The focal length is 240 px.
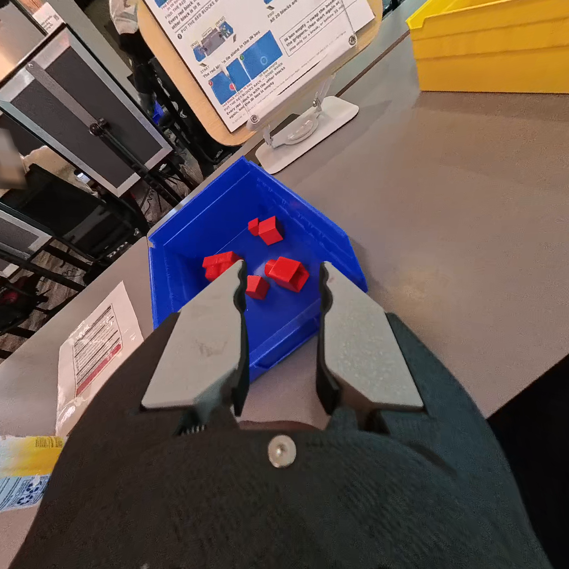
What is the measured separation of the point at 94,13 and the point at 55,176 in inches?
253.40

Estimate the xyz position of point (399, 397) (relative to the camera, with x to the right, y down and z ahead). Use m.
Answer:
(0.031, 0.030, 0.064)

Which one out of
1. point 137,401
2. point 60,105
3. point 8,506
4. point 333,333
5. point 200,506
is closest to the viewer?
point 200,506

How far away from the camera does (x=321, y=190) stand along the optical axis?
1.357 ft

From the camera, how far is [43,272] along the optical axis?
0.778 m

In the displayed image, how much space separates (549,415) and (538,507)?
10.0 centimetres

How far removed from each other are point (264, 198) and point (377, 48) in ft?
1.731

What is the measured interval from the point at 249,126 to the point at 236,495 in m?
0.477

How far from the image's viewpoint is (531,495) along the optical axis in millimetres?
218

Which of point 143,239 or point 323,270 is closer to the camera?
point 323,270

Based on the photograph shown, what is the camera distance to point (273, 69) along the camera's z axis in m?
0.388

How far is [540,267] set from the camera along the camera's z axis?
0.693 ft

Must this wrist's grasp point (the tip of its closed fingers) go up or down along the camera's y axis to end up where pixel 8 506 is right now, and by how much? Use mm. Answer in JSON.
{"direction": "down", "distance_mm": 299}

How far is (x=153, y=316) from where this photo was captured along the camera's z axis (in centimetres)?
27.8

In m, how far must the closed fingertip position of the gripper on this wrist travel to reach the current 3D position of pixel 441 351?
0.172

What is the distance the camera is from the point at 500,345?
0.197 m

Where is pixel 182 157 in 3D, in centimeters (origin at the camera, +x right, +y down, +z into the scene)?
(-138.4, -172.2, 323.6)

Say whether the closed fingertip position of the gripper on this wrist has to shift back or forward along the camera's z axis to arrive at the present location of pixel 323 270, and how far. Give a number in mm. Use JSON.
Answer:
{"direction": "back", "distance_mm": 28}

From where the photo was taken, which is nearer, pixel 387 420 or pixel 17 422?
pixel 387 420

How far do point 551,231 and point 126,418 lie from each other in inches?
13.36

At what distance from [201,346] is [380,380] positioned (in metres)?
0.056

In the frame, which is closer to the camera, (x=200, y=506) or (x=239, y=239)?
(x=200, y=506)

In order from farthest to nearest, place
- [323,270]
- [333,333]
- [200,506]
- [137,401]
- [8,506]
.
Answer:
[8,506], [323,270], [333,333], [137,401], [200,506]

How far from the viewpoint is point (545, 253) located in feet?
0.704

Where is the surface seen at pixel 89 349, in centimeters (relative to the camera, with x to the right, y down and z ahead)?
(-42.1, 14.0, 51.5)

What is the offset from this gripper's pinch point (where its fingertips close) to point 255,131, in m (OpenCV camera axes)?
(-0.050, -0.255, 0.266)

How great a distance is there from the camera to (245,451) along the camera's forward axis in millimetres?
49
